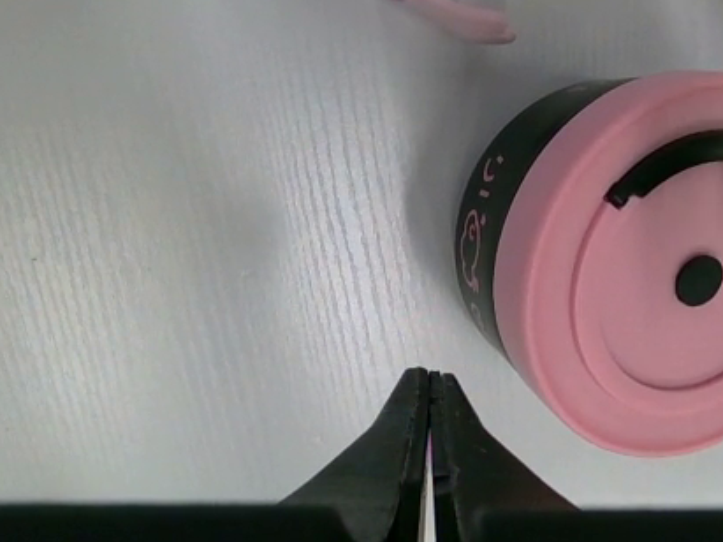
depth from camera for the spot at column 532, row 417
0.286 meters.

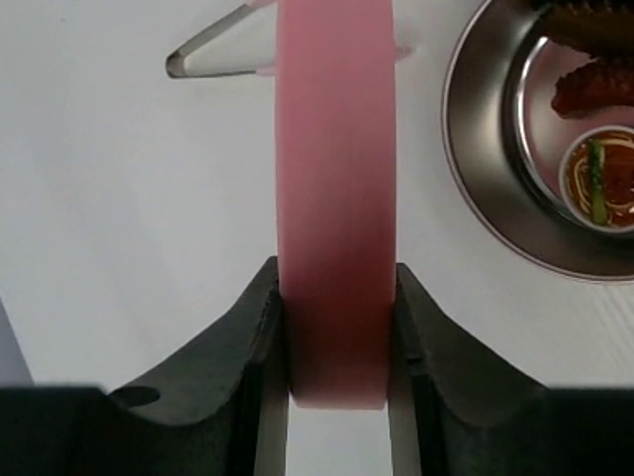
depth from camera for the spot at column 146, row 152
0.466 meters.

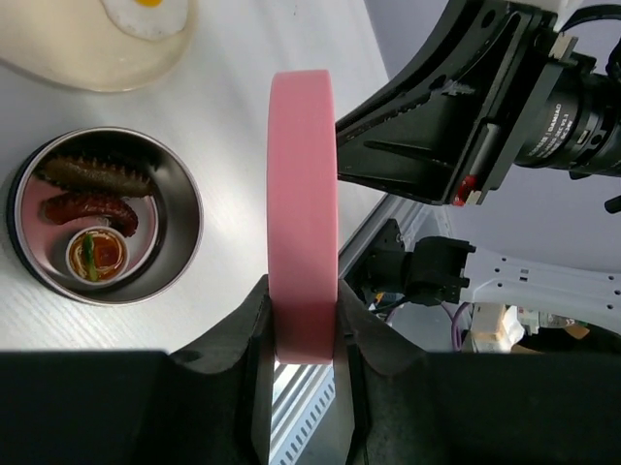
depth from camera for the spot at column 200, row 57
0.362 meters.

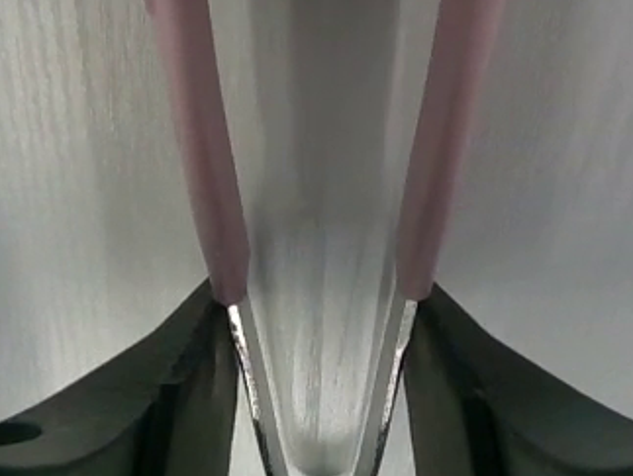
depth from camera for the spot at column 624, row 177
0.138 meters.

